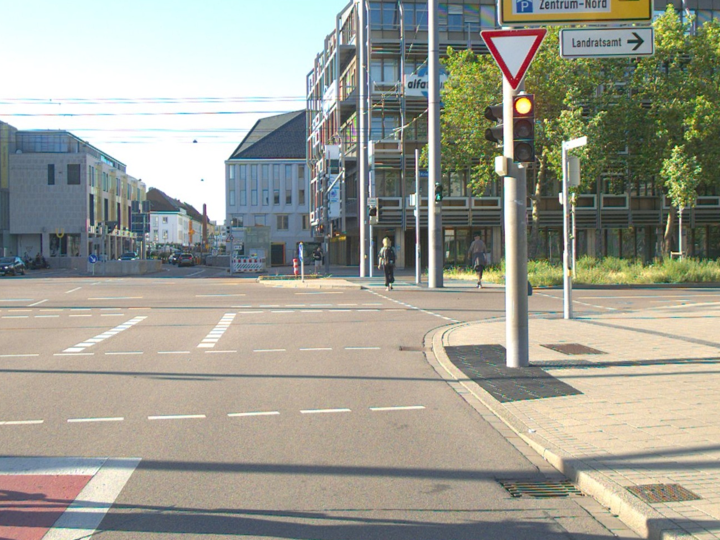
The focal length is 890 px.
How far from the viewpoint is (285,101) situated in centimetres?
3415

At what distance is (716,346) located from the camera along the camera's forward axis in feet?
42.6

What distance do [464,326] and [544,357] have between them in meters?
4.81

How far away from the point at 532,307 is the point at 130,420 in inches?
616

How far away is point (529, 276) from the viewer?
101 ft

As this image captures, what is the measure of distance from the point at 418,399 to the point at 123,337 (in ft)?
23.8

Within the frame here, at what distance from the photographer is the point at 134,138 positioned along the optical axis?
1419 inches

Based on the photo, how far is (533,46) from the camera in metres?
11.2

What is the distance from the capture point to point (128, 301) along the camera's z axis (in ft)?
79.3

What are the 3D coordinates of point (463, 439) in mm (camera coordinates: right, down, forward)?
(832, 1304, 7319)

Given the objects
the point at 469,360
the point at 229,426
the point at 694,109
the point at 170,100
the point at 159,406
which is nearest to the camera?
the point at 229,426

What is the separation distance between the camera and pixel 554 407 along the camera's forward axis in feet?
27.9

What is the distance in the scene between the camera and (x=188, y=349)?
13.2 metres

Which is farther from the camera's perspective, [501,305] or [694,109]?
[694,109]

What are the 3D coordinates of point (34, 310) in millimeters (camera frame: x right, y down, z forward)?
(-7836, 920, 21278)

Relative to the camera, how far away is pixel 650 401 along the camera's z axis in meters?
8.61

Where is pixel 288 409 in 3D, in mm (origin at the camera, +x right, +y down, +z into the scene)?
(-678, 1254, 8453)

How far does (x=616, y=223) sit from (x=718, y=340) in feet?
186

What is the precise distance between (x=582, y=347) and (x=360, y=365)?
3.75 m

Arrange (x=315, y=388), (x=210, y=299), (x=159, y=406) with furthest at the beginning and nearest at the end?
(x=210, y=299)
(x=315, y=388)
(x=159, y=406)

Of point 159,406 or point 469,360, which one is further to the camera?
point 469,360

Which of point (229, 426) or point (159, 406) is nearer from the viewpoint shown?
point (229, 426)

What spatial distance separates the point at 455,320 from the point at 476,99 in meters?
41.7
